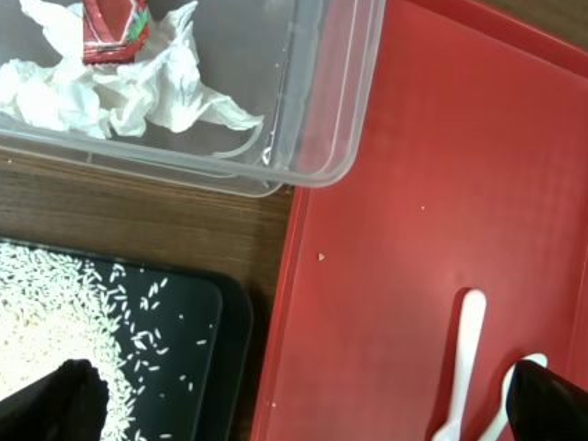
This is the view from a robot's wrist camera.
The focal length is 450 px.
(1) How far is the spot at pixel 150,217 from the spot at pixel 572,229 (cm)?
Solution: 34.8
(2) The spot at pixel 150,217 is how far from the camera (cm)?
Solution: 27.3
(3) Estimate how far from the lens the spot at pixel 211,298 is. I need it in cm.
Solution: 28.3
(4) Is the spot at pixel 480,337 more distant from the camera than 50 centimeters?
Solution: No.
